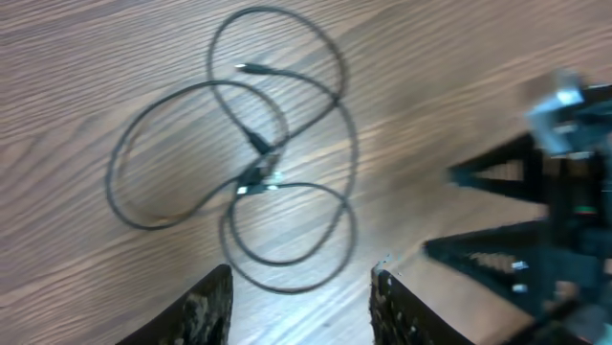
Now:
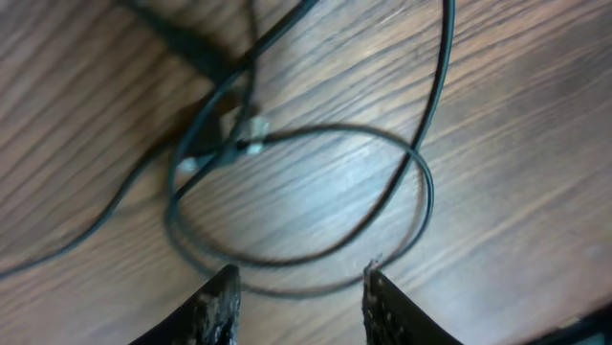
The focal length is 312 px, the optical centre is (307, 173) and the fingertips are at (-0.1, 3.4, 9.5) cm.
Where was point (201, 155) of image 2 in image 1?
[248, 187]
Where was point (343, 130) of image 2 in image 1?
[311, 186]
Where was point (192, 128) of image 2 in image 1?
[248, 173]
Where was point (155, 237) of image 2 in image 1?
[211, 231]
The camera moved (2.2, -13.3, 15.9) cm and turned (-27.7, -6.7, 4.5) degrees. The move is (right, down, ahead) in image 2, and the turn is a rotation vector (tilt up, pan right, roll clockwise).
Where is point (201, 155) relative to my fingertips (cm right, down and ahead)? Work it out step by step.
In image 1: (248, 187)
Lens distortion: small
Corrected for the turn = (248, 187) rotated by (27.7, 6.7, -4.5) degrees = (277, 31)
Disparity in y = 31 − 155 = -124 px
Pixels from centre = 31 − 173 = -142 px
Depth = (focal length × move down − pixels from centre × move ahead) / disparity = (312 × (-13.3) − (-142) × 15.9) / (-124) = (-4149.6 − (-2257.8)) / (-124) = -1891.8 / (-124) = 15.3 cm
Right of the camera = (x − centre x) × depth / focal length = (201 − 307) × 15.3 / 312 = -5.2 cm
Down from the camera = (y − centre y) × depth / focal length = (155 − 173) × 15.3 / 312 = -0.9 cm
Offset = (right, down, depth) − fingertips = (-5.2, -0.9, 15.3) − (-0.1, 3.4, 9.5) = (-5.1, -4.3, 5.8) cm
If I closed now, would that point be between the fingertips? no
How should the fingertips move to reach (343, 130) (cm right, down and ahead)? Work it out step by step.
In image 1: (311, 186)
Lens distortion: small
Corrected for the turn = (311, 186) rotated by (27.7, 6.7, -4.5) degrees = (345, 23)
Disparity in y = 23 − 130 = -107 px
Pixels from centre = 23 − 173 = -150 px
Depth = (focal length × move down − pixels from centre × move ahead) / disparity = (312 × (-13.3) − (-150) × 15.9) / (-107) = (-4149.6 − (-2385)) / (-107) = -1764.6 / (-107) = 16.5 cm
Right of the camera = (x − centre x) × depth / focal length = (343 − 307) × 16.5 / 312 = 1.9 cm
Down from the camera = (y − centre y) × depth / focal length = (130 − 173) × 16.5 / 312 = -2.3 cm
Offset = (right, down, depth) − fingertips = (1.9, -2.3, 16.5) − (-0.1, 3.4, 9.5) = (2.0, -5.7, 7.0) cm
If I closed now, would that point be between the fingertips? no
